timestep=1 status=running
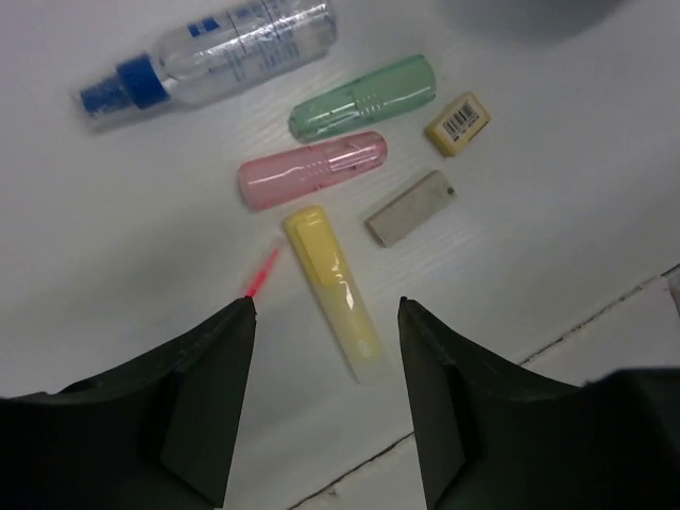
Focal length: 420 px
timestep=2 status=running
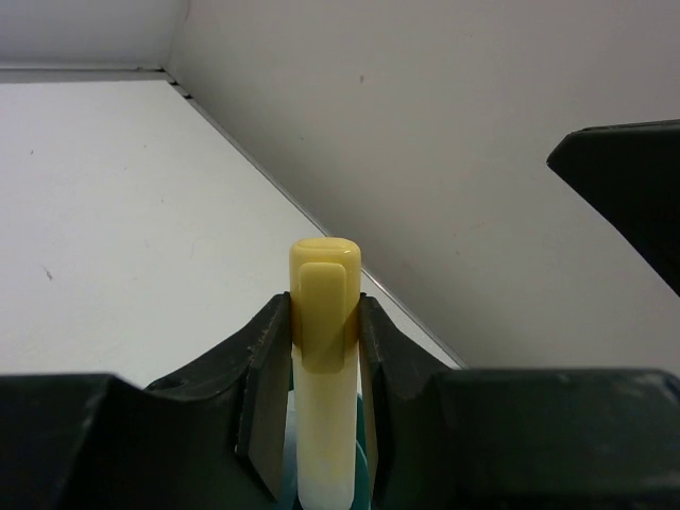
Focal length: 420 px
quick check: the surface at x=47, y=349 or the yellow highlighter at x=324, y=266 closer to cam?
The yellow highlighter at x=324, y=266
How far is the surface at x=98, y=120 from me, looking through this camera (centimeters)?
42.9 centimeters
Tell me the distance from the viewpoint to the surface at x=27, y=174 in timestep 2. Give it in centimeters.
34.3 centimeters
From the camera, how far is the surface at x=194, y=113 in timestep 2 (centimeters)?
53.1 centimeters
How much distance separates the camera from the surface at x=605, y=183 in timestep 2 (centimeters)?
11.8 centimeters
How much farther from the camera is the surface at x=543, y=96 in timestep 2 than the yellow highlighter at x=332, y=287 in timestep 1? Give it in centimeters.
16.7 centimeters
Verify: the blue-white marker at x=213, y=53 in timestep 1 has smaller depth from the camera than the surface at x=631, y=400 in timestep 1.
No
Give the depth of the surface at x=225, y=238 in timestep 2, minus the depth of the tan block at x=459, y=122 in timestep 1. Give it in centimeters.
17.5 centimeters
